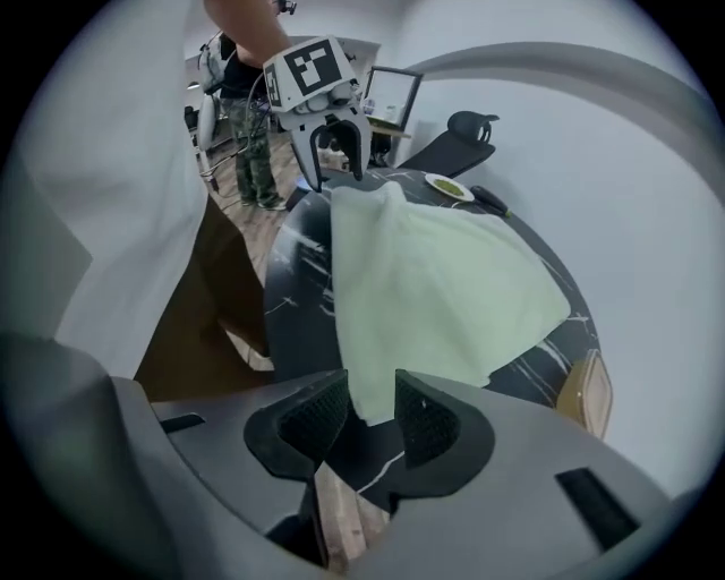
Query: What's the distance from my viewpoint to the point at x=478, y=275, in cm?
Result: 22.7
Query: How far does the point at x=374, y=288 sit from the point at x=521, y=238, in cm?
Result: 48.2
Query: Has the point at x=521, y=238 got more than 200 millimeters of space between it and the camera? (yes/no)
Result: Yes.
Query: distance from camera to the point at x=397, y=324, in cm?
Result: 16.1
